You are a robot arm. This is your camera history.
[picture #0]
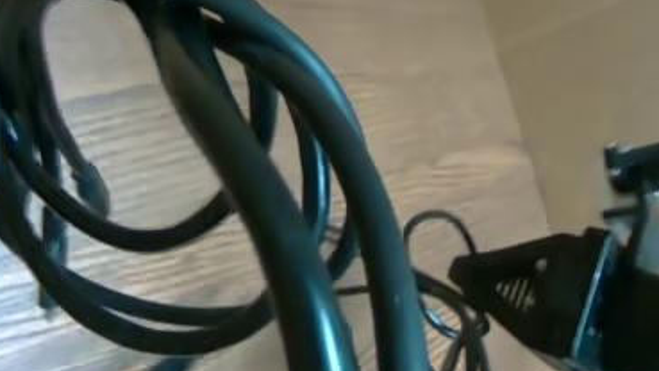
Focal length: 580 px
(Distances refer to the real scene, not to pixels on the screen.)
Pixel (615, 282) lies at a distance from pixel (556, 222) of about 25 inches.
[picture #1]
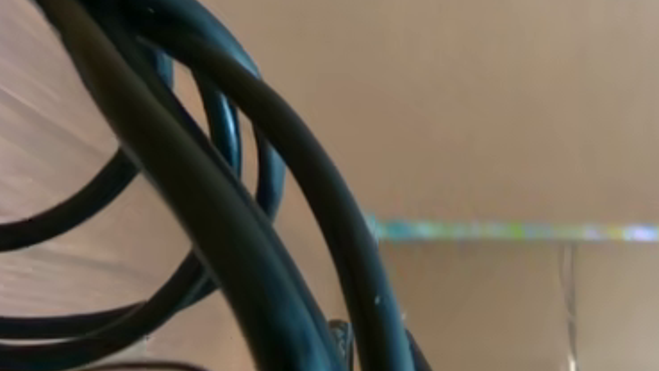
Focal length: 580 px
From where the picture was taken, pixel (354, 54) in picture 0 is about 26 inches away.
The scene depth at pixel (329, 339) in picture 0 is 3 inches.
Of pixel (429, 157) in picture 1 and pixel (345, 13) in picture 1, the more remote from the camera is pixel (429, 157) in picture 1.
